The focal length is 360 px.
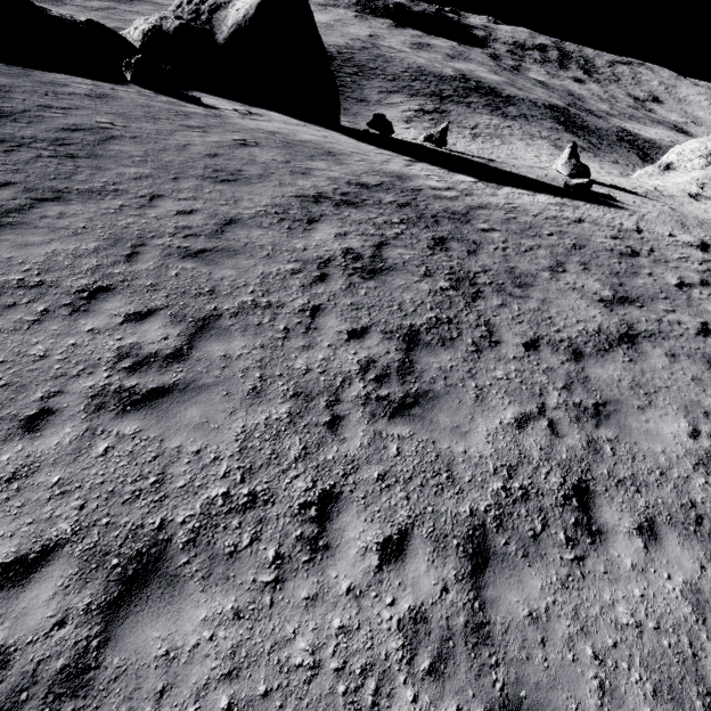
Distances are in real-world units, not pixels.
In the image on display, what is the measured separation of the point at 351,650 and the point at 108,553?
9.47 ft

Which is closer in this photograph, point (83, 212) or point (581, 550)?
point (581, 550)

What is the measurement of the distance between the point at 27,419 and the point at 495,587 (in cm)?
658

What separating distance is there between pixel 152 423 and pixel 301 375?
240 cm

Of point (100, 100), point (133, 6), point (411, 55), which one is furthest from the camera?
point (411, 55)

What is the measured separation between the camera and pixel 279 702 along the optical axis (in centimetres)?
353

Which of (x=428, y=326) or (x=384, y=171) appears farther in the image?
(x=384, y=171)

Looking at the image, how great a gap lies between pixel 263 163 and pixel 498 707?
47.5ft

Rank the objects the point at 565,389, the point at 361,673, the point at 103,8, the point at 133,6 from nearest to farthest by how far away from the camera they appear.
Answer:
the point at 361,673 → the point at 565,389 → the point at 103,8 → the point at 133,6

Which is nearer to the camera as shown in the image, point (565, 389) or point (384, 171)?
point (565, 389)

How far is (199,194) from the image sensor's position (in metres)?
10.3

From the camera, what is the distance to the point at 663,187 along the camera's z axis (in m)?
30.6

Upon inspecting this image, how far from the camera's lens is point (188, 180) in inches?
422

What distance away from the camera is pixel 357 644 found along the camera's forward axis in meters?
3.96

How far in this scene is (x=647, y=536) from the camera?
219 inches

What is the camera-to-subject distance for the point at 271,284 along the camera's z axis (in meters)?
8.12

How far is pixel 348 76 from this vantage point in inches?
2097

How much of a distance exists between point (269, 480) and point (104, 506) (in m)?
1.95

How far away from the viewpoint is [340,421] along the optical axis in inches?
235

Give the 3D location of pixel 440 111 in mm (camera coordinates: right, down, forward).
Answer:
(12228, -35225, 52375)

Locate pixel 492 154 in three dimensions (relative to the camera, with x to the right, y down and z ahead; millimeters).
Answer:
(14426, -21141, 38197)

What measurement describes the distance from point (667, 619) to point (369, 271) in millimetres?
8082

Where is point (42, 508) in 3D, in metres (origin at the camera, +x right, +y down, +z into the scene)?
(-3.66, 1.79, 4.29)
